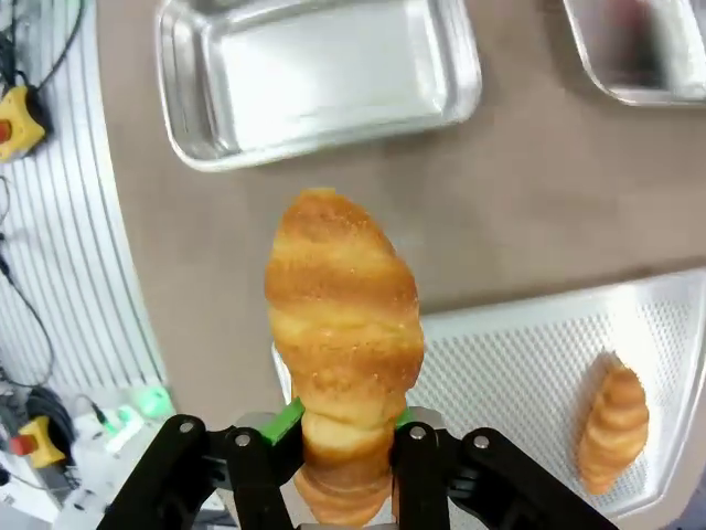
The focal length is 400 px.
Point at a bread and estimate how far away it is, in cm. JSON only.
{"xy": [343, 319], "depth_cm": 10.4}
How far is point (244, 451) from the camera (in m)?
0.09
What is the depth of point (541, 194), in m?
0.27
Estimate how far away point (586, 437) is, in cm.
29.7
